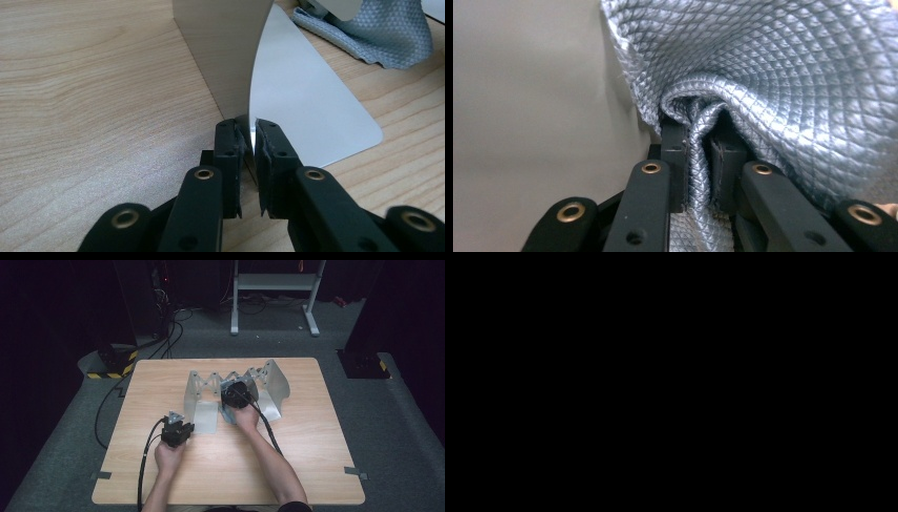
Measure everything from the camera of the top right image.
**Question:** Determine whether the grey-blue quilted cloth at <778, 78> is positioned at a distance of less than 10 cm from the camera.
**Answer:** Yes.

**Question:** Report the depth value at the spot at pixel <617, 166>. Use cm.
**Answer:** Approximately 15.8 cm.

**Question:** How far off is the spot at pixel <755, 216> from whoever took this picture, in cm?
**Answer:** Approximately 6.7 cm.

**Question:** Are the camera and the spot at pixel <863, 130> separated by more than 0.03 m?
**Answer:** Yes.

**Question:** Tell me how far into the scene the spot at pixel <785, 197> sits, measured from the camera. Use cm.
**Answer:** Approximately 5.9 cm.

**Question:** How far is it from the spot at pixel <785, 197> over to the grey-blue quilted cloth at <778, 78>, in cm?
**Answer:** Approximately 4.0 cm.

